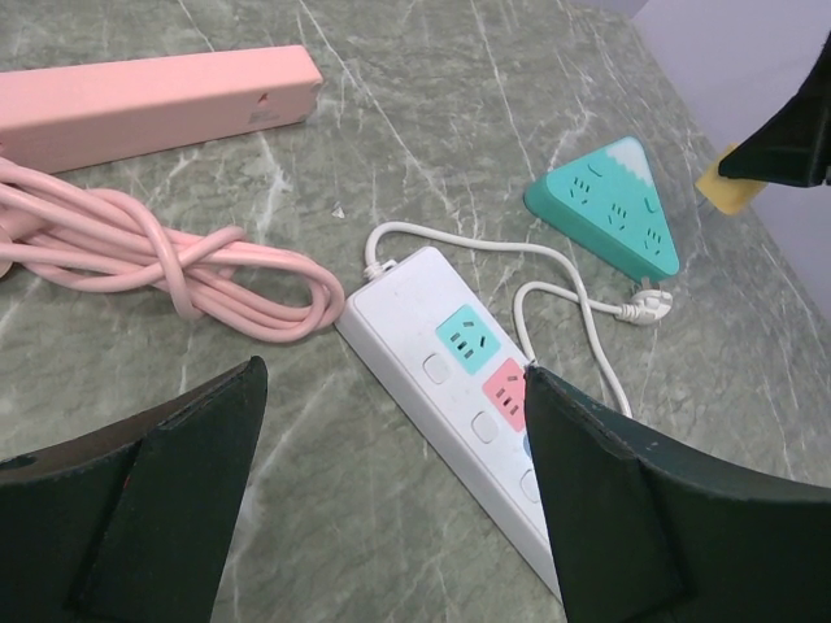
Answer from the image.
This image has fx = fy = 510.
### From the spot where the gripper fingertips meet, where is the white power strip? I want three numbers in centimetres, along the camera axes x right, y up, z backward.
[0.8, 1.2, -13.8]

